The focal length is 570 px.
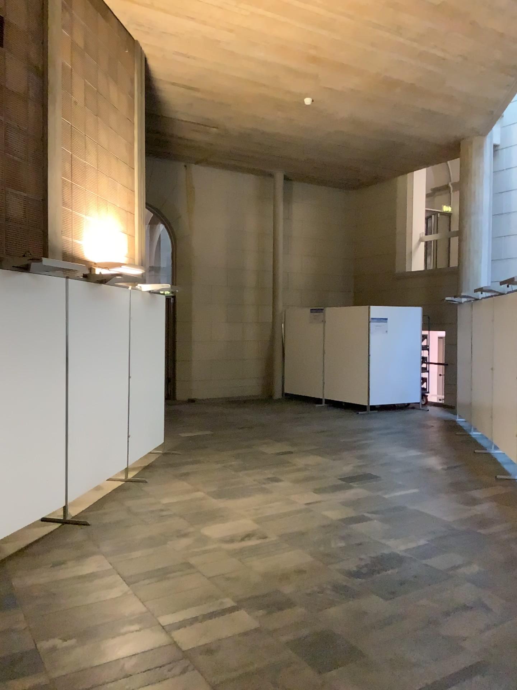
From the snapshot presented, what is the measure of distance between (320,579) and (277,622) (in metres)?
0.58

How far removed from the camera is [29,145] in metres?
4.44

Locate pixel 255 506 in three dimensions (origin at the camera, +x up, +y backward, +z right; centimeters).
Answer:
(-142, -481, -1)

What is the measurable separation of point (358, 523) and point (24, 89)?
167 inches

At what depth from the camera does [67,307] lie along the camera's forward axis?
447 cm

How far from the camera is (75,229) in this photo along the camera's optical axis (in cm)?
495

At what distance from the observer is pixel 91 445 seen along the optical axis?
4.94 metres

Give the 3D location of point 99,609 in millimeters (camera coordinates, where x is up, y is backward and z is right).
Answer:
(-1476, -3113, -858)

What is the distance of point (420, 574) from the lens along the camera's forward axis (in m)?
3.58

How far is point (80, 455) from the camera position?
15.5 ft

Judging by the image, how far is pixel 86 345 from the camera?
4.78 meters

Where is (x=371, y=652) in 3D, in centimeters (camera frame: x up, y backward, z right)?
(-151, -275, 55)

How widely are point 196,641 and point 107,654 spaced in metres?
0.42

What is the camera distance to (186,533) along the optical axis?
13.8ft

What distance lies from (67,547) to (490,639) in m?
2.71

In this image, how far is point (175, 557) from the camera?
3787 mm
